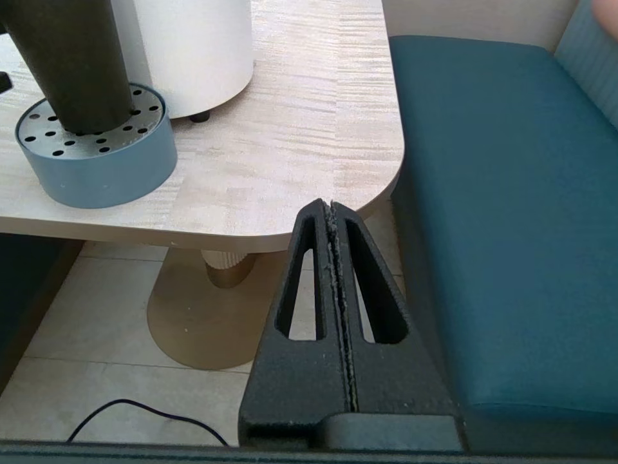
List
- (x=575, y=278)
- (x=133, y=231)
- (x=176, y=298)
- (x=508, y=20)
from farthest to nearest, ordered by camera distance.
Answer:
(x=508, y=20), (x=176, y=298), (x=575, y=278), (x=133, y=231)

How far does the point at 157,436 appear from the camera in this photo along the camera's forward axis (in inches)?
34.76

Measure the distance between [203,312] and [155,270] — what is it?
21.4cm

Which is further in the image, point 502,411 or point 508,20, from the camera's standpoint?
point 508,20

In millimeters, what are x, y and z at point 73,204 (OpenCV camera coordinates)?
(-193, -22, 327)

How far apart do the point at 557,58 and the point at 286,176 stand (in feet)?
4.493

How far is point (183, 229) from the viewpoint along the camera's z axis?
1.053ft

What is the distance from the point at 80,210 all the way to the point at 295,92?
0.265m

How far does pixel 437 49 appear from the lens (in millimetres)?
1280

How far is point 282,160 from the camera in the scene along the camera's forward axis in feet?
1.268

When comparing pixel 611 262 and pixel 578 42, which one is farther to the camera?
pixel 578 42

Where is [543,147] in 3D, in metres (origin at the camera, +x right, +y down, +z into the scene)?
(0.519, -0.186, 0.939)

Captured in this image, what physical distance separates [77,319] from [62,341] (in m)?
0.066

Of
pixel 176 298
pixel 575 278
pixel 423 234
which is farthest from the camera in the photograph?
pixel 176 298

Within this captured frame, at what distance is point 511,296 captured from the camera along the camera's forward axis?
2.156 feet

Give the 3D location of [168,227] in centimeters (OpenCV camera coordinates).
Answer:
(-11.1, -0.3, 32.1)

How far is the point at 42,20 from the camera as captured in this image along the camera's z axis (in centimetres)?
25.7

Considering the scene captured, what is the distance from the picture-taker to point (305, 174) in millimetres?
372

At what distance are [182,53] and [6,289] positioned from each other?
81.0 cm

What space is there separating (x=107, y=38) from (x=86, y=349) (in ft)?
3.024

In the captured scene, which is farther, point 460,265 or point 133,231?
point 460,265

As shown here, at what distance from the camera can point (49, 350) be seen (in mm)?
990

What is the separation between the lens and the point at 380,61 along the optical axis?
0.534m
